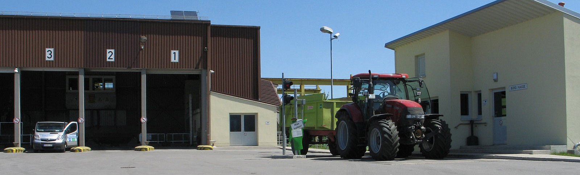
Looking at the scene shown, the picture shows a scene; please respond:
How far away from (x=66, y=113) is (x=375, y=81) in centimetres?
2833

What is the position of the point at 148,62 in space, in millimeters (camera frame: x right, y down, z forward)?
(-6970, -1244, 28062)

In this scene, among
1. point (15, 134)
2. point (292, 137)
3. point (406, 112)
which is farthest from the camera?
point (15, 134)

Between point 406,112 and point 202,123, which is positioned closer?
point 406,112

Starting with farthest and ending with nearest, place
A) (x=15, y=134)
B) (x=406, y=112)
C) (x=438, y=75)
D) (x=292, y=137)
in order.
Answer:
(x=15, y=134)
(x=438, y=75)
(x=292, y=137)
(x=406, y=112)

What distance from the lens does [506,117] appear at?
18.5 meters

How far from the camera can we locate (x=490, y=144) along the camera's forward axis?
1938 centimetres

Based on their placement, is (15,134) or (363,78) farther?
(15,134)

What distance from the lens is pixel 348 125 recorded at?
625 inches

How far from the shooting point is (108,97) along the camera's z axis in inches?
1492

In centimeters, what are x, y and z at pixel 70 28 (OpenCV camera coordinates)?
(-1053, -283, 2728)

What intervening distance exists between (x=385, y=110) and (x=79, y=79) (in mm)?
17297

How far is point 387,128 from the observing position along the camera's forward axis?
14.0 meters

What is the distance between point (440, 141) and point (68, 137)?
18321 mm

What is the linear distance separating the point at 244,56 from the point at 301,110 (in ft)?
39.8

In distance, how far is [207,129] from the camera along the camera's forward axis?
28.8 metres

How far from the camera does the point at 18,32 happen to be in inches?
1056

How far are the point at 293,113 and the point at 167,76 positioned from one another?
20.7m

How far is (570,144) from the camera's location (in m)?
15.9

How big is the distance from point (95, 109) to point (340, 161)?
27694 millimetres

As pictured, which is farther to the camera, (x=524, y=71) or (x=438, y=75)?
(x=438, y=75)

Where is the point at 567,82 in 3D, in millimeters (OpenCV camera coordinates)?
(7774, -127, 15945)

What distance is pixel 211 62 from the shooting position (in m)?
29.7
